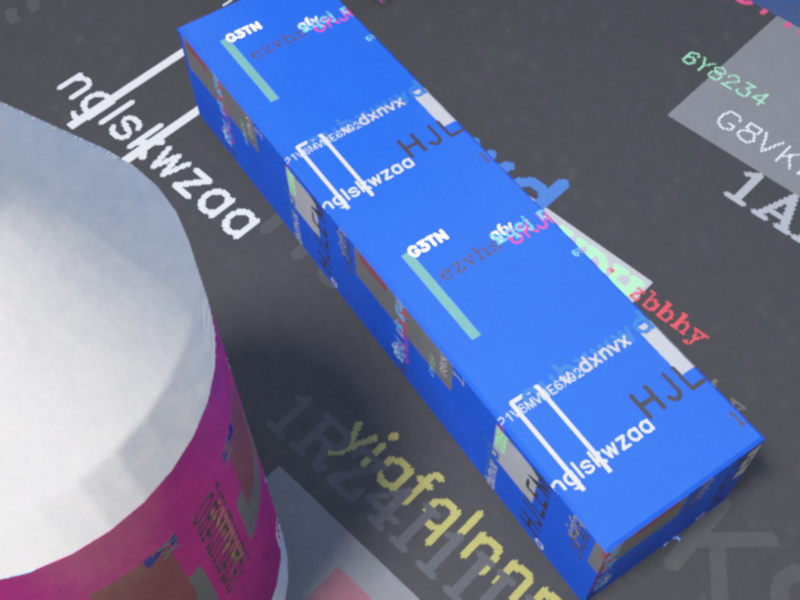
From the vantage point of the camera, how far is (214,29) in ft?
0.931

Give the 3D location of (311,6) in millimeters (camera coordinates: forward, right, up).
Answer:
(288, -25, 84)

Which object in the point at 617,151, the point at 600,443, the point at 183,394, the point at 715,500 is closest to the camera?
the point at 183,394

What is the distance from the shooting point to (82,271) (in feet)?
0.395

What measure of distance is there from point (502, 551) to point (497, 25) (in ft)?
0.587

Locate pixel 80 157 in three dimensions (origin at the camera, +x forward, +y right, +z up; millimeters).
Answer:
(130, -41, 18)

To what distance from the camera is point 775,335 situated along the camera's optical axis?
268 millimetres

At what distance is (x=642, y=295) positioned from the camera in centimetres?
27.6

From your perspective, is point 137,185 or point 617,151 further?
point 617,151

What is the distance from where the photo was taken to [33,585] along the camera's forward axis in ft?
0.452

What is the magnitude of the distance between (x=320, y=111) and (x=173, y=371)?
0.484ft

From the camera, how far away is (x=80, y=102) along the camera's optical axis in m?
0.319

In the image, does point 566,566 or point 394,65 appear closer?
point 566,566

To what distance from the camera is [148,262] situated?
0.131 metres

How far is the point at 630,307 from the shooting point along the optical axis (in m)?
0.231

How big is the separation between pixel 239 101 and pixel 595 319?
11.1 centimetres

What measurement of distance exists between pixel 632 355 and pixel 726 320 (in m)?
0.059
